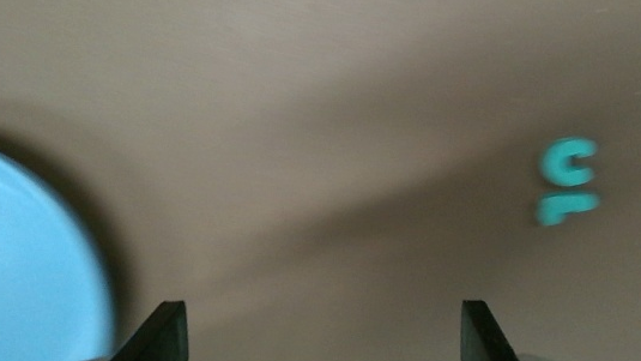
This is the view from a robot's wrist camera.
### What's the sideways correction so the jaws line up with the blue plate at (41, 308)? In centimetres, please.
17 centimetres to the left.

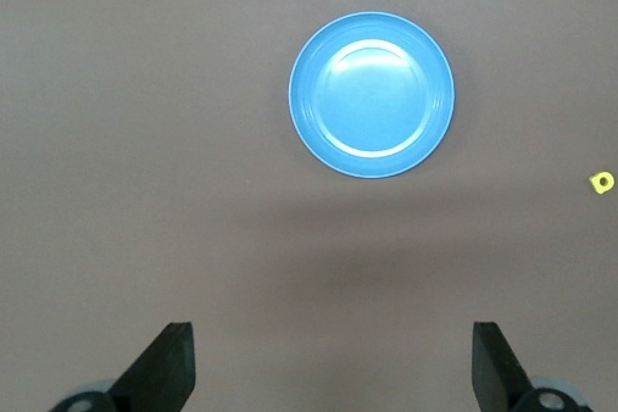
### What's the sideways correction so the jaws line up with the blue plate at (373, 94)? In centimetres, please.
2 centimetres to the right.

